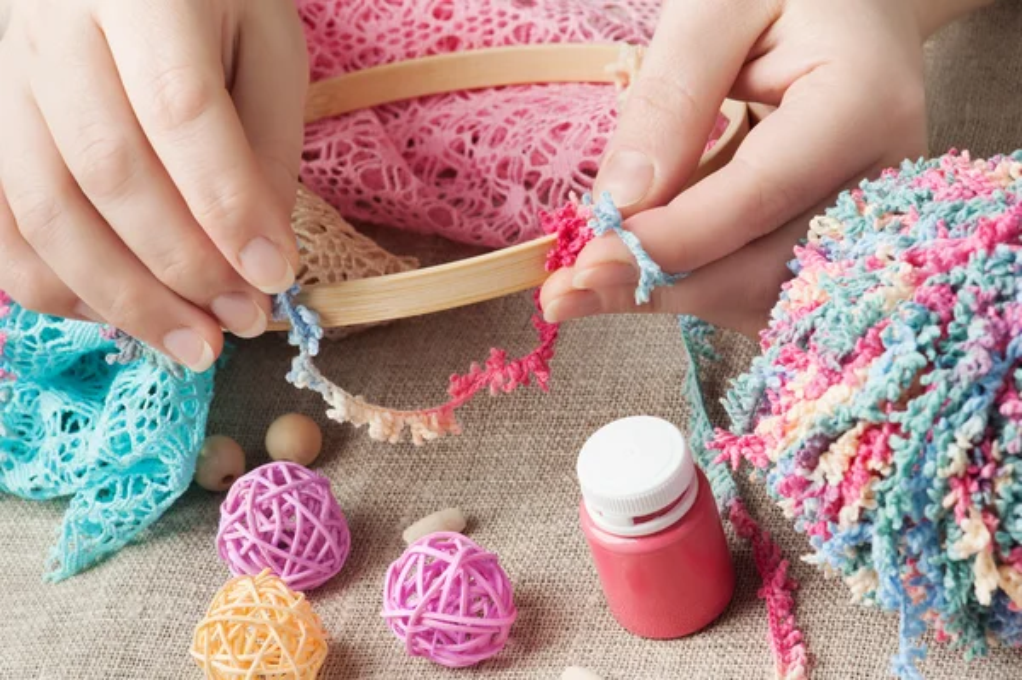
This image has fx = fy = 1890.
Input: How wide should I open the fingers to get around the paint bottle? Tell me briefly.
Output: The paint bottle is approximately 3.1cm in width.
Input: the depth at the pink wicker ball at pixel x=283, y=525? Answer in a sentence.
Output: Judging by eye, the pink wicker ball at pixel x=283, y=525 is 48.1cm from the camera.
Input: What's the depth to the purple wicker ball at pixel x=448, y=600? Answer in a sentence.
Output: Measured from the camera, the purple wicker ball at pixel x=448, y=600 is 45.5cm away.
